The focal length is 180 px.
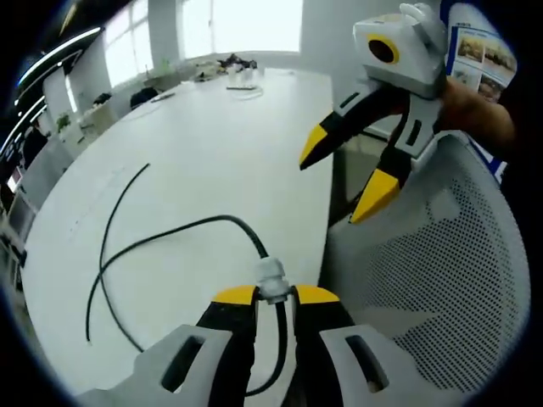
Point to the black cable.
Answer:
(162, 235)

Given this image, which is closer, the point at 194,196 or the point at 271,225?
the point at 271,225

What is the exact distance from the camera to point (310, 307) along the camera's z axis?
0.256 feet

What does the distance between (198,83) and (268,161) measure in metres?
1.143

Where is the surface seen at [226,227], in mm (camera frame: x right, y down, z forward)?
(-78, 36, 285)

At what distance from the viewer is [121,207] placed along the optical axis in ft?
0.981

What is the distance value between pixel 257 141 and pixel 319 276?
36.0 cm

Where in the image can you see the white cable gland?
[273, 281]

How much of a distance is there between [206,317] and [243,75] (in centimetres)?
129.1

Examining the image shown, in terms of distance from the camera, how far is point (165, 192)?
0.330 meters

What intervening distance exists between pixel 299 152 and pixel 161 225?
34.5cm

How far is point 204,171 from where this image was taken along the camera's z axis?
370 millimetres

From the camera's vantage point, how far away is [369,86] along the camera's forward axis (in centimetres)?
13.0

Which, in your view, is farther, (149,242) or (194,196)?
(194,196)

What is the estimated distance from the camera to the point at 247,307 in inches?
3.09

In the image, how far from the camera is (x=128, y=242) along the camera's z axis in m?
0.251

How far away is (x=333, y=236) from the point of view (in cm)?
27.3

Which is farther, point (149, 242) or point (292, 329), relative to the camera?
point (149, 242)

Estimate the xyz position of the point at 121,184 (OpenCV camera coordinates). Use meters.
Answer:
(-0.403, -0.056, 0.345)
